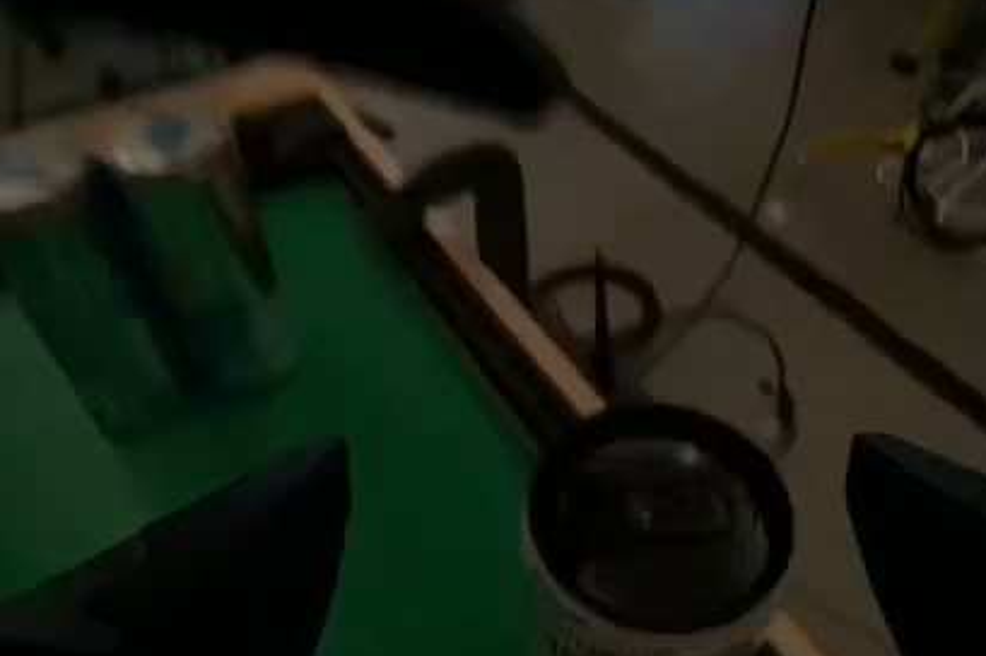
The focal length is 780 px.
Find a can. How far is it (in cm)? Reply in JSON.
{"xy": [174, 160], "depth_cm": 30.6}
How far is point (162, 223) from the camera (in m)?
0.317
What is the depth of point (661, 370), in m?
1.553
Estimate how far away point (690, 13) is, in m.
2.780
